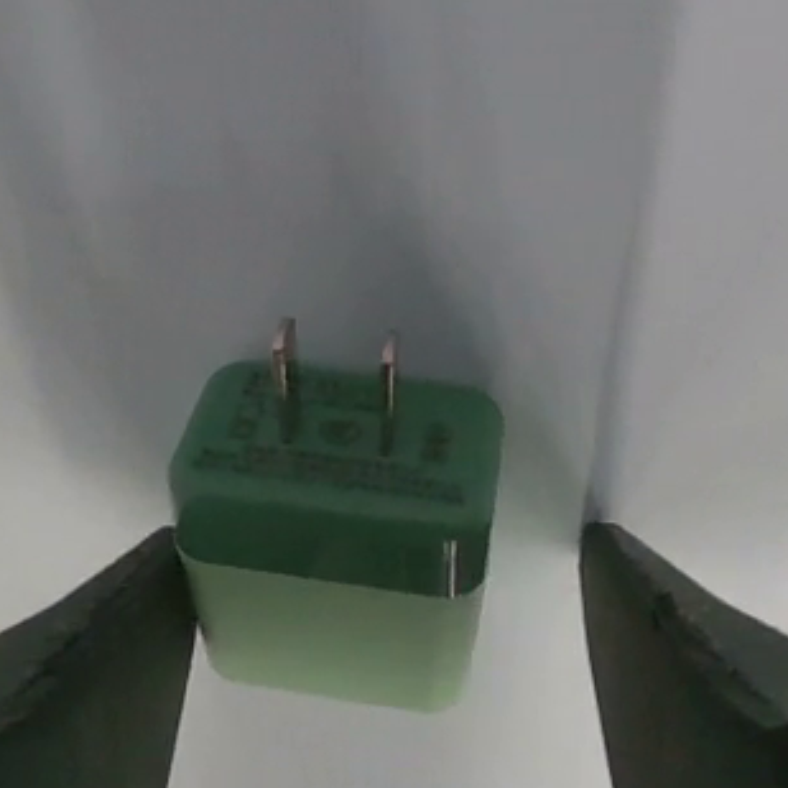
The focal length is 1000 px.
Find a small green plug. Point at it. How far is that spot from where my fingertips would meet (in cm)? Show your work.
Where the fingertips would meet: pixel (386, 547), depth ≈ 14.9 cm
Small green plug: pixel (335, 490), depth ≈ 12.3 cm
Forward = object depth − fingertip depth = 12.3 − 14.9 = -2.6 cm
Right of the fingertips ≈ -0.6 cm
Down from the fingertips ≈ -1.0 cm
Total distance = √(forward² + right² + down²) = √((-2.6)² + (-0.6)² + (-1.0)²) = 2.8 cm
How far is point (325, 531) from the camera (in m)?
0.123
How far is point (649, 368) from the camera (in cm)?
13.2
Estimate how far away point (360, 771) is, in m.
0.216
